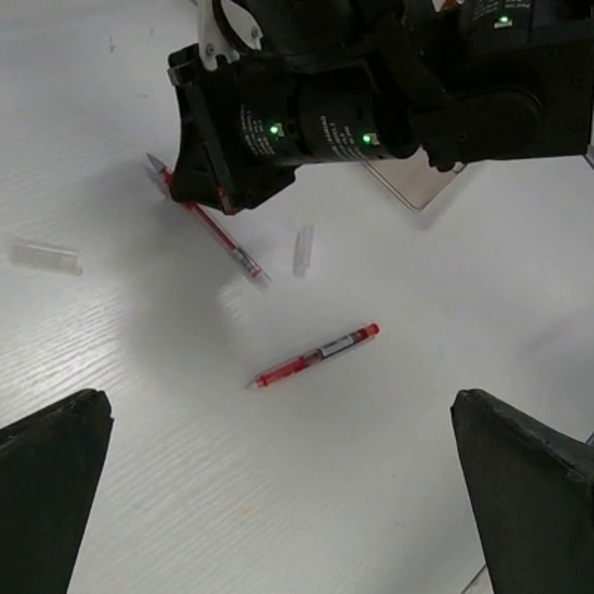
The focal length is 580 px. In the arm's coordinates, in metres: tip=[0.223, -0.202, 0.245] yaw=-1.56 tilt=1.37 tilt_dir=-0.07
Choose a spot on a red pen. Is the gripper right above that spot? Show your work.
Red pen: pixel (317, 357)
Going straight down, the gripper lands at: (148, 529)
Offset right in the picture: about 0.107 m
Offset up in the picture: about 0.126 m
Picture right, in the arm's axes = (cos(yaw), sin(yaw)) = (cos(-1.56), sin(-1.56)) = (0.011, -1.000)
Picture up, in the arm's axes = (-sin(yaw), cos(yaw)) = (1.000, 0.011)
Move = offset right * picture right + offset up * picture up = 0.107 * (0.011, -1.000) + 0.126 * (1.000, 0.011) = (0.127, -0.106) m
New position = tip + move = (0.223, -0.202) + (0.127, -0.106) = (0.350, -0.308) m
Length of the move = sqrt(0.127^2 + (-0.106)^2) = 0.165 m
Lined up (within 0.02 m)? 0.165 >= 0.02, so no
